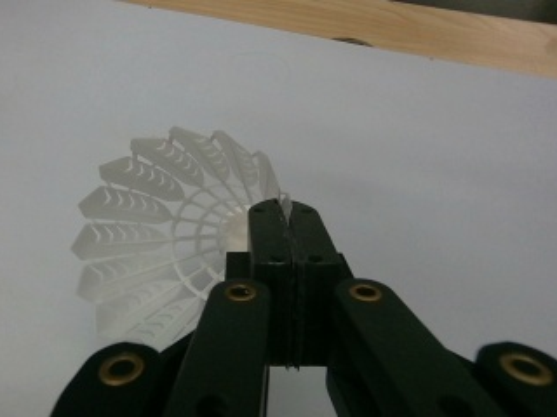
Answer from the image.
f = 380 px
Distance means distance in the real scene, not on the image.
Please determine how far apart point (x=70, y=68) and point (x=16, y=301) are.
15.3cm

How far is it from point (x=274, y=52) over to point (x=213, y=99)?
5.6cm

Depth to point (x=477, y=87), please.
23.0cm

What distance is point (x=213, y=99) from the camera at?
21.8cm

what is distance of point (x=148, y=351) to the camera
5.9cm

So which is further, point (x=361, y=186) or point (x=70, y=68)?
point (x=70, y=68)

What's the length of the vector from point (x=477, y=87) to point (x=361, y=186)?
10.4cm

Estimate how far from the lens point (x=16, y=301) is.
15.1cm

